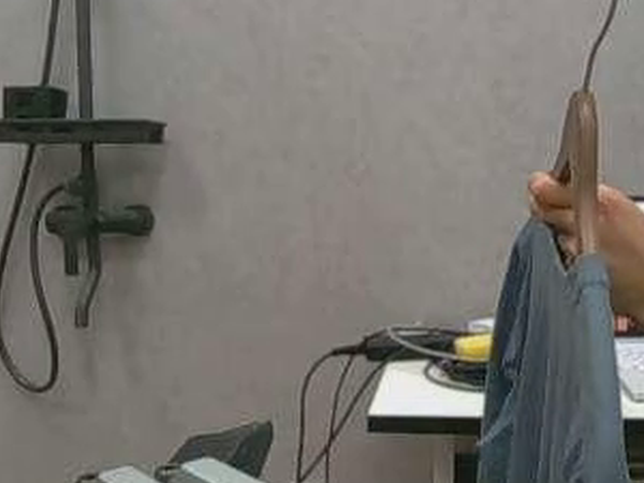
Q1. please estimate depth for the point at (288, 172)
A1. ~5.2ft

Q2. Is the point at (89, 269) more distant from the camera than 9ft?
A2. no

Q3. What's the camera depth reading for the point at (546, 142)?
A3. ~4.8ft

